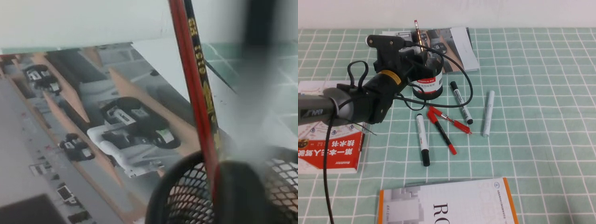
**From the camera's point of view, which is nearer: pixel column 61, row 133 or pixel column 132, row 22?**
pixel column 61, row 133

**pixel column 25, row 120 or pixel column 120, row 16 nearer to camera**
pixel column 25, row 120

**Is the separation between pixel column 35, row 177 and the camera under 8 inches?**
No.

